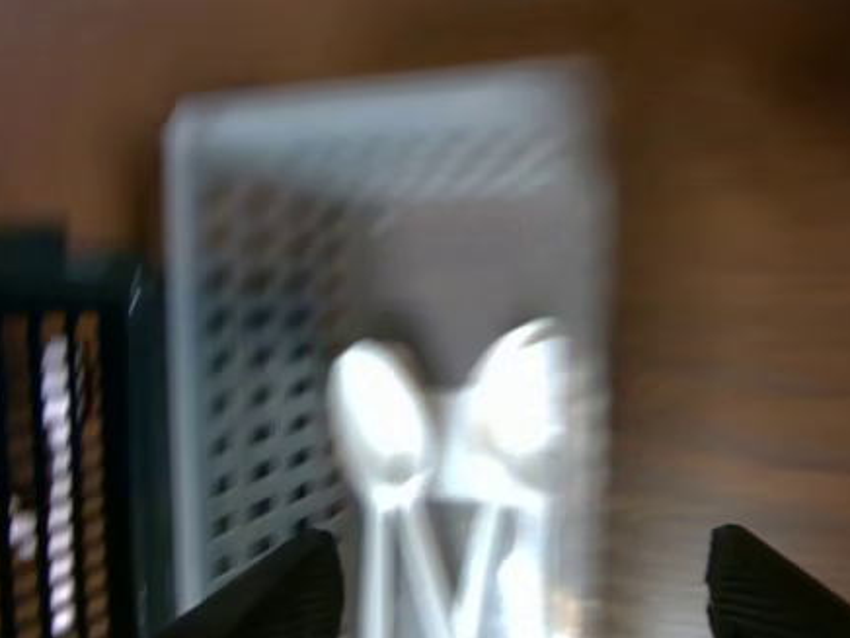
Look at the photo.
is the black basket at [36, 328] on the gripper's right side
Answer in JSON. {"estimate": false}
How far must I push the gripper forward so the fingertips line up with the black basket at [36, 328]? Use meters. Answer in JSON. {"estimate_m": 0.164}
